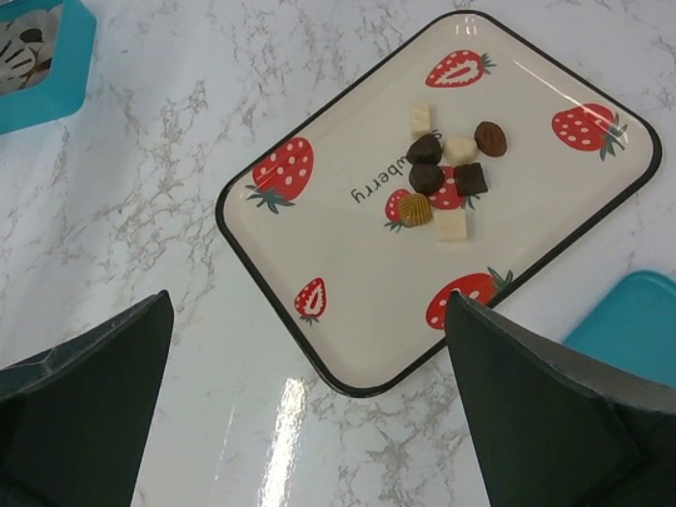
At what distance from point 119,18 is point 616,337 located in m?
0.727

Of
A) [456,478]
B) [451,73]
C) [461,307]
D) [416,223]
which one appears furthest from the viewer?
[451,73]

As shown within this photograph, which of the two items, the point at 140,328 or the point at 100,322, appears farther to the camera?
the point at 100,322

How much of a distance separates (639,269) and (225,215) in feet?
1.226

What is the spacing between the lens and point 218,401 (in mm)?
447

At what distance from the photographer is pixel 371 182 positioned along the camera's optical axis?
1.591 ft

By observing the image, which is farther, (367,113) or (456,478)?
(367,113)

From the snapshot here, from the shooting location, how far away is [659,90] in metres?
0.451

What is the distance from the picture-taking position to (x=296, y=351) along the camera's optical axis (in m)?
0.447

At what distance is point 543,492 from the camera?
0.297ft

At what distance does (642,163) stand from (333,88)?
30.8 centimetres

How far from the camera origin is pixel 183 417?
45.0 cm

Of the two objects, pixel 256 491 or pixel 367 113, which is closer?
pixel 256 491

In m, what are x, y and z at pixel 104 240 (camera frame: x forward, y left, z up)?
(0.542, 0.267, 0.014)

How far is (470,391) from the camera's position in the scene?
13.0 centimetres

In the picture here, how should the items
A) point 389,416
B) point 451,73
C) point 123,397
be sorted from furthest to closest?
point 451,73 → point 389,416 → point 123,397

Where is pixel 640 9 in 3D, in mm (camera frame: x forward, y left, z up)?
(485, -297, 240)

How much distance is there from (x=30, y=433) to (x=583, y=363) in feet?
0.317

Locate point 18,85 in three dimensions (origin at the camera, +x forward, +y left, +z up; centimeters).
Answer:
(63.2, 43.6, 22.9)

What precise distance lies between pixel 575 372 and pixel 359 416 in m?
0.347

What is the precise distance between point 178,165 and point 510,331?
51.0cm

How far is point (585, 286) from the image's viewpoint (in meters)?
0.409

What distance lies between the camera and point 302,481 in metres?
0.408
